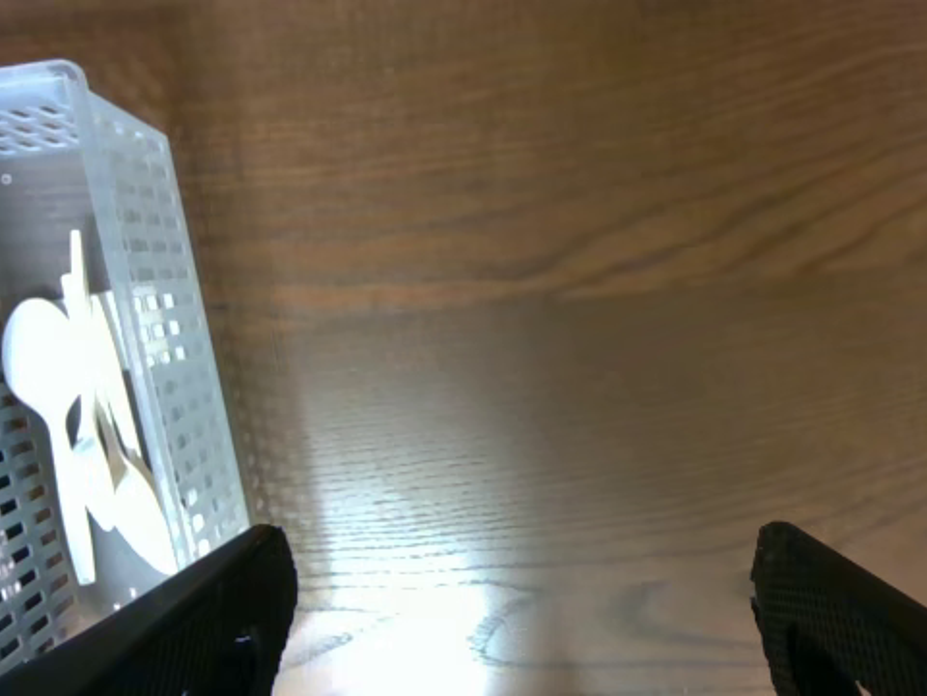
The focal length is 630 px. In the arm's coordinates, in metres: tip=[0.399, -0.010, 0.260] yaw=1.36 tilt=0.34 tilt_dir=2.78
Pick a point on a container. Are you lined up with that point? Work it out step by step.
Container: at (35, 163)
Going straight down, the gripper lands at: (489, 362)
Offset right in the picture ≈ -0.248 m
Offset up in the picture ≈ 0.111 m
Picture right, in the arm's axes = (cos(yaw), sin(yaw)) = (cos(1.36), sin(1.36)) = (0.209, 0.978)
Picture up, in the arm's axes = (-sin(yaw), cos(yaw)) = (-0.978, 0.209)
Move = offset right × picture right + offset up × picture up = -0.248 × (0.209, 0.978) + 0.111 × (-0.978, 0.209) = (-0.160, -0.219) m
New position = tip + move = (0.399, -0.010) + (-0.160, -0.219) = (0.239, -0.229) m
Distance to move = √((-0.160)² + (-0.219)²) = 0.271 m
Lined up (within 0.02 m)? 0.271 ≥ 0.02, so no
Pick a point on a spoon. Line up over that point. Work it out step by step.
Spoon: at (43, 374)
Going straight down, the gripper lands at: (489, 362)
Offset right in the picture ≈ -0.247 m
Offset up in the picture ≈ -0.005 m
Picture right, in the arm's axes = (cos(yaw), sin(yaw)) = (cos(1.36), sin(1.36)) = (0.209, 0.978)
Picture up, in the arm's axes = (-sin(yaw), cos(yaw)) = (-0.978, 0.209)
Move = offset right × picture right + offset up × picture up = -0.247 × (0.209, 0.978) + (-0.005) × (-0.978, 0.209) = (-0.047, -0.243) m
New position = tip + move = (0.399, -0.010) + (-0.047, -0.243) = (0.352, -0.253) m
Distance to move = √((-0.047)² + (-0.243)²) = 0.248 m
Already lined up (within 0.02 m)? 0.248 ≥ 0.02, so no
